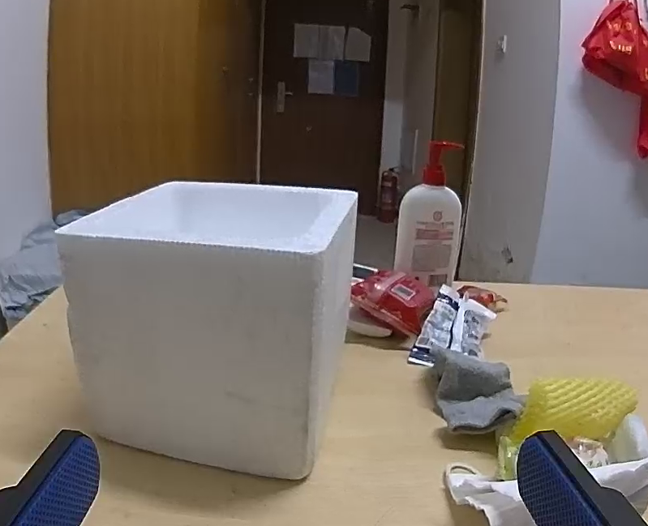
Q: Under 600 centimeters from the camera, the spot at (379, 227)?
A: Yes
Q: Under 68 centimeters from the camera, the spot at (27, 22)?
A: No
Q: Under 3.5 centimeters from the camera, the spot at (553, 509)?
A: No
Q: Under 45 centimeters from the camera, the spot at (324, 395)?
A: Yes
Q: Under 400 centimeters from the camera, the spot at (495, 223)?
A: Yes
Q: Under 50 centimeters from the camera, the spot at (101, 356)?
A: Yes
